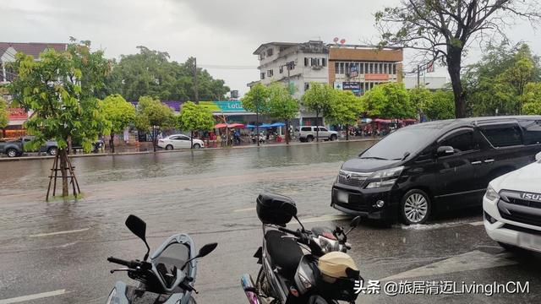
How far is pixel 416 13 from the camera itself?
42.4 ft

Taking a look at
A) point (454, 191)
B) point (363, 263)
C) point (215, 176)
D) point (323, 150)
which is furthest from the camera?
point (323, 150)

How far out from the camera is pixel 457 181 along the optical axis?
700 centimetres

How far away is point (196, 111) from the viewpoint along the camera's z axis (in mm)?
39906

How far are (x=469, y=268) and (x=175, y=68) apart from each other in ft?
230

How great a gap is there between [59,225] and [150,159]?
780 inches

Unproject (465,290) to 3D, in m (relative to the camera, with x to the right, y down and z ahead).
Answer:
(2.01, 1.43, 4.30)

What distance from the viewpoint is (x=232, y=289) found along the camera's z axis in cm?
458

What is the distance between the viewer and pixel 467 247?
18.7 feet

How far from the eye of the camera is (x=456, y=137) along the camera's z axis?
7.18 metres

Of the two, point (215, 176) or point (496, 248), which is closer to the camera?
point (496, 248)

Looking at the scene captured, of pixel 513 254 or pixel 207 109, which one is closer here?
pixel 513 254

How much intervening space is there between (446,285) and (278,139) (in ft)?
145

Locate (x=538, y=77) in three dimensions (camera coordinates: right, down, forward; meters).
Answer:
(32.78, -9.17, 51.09)

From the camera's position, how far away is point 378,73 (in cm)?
6119

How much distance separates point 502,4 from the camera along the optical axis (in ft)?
41.3

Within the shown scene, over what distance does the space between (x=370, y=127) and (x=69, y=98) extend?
51009 mm

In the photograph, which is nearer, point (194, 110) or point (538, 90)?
point (538, 90)

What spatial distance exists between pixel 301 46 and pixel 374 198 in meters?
52.6

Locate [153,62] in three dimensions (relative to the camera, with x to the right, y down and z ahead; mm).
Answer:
(-20320, -15625, 72375)

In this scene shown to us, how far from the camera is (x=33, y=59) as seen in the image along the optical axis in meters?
11.0

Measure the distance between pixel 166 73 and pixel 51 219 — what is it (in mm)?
61455

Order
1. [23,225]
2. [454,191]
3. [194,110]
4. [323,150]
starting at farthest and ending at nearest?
[194,110] > [323,150] > [23,225] > [454,191]
